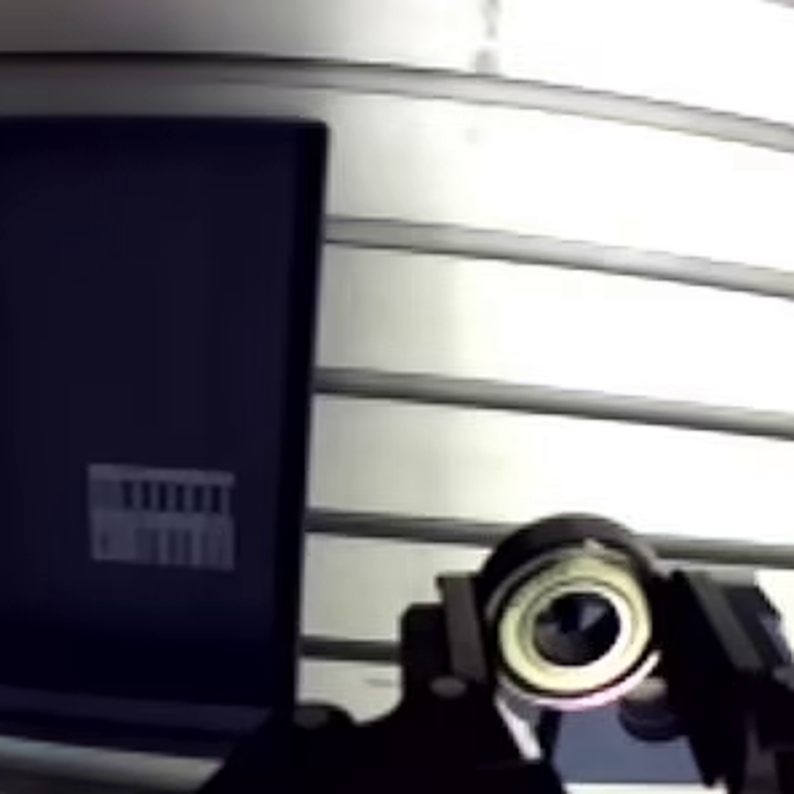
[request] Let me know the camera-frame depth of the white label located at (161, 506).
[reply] Roughly 34.3 cm.
